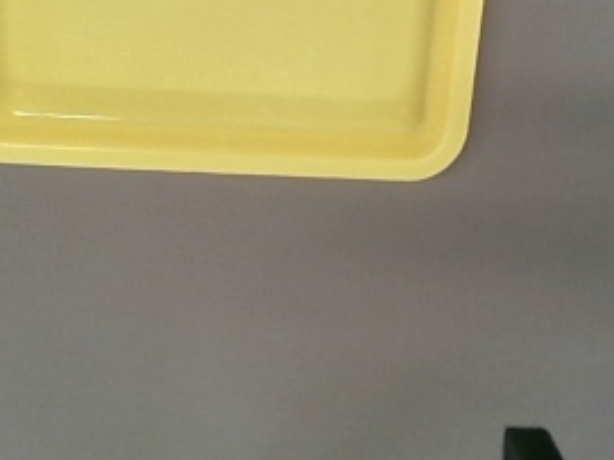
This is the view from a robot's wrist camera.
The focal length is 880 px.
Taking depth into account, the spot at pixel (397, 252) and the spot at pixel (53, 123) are 25 centimeters apart.
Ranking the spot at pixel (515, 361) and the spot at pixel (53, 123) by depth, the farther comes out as the spot at pixel (515, 361).
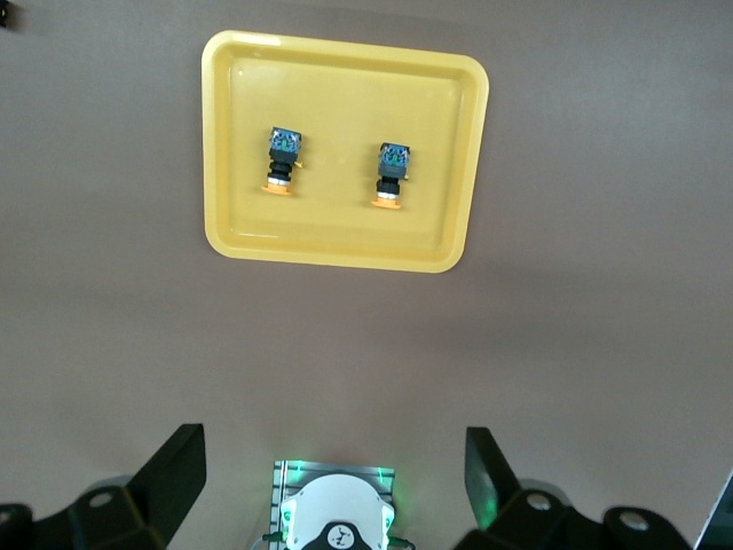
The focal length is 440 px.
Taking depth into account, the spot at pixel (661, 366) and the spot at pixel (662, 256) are 18 centimeters apart.
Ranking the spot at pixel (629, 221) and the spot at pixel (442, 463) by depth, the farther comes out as the spot at pixel (442, 463).
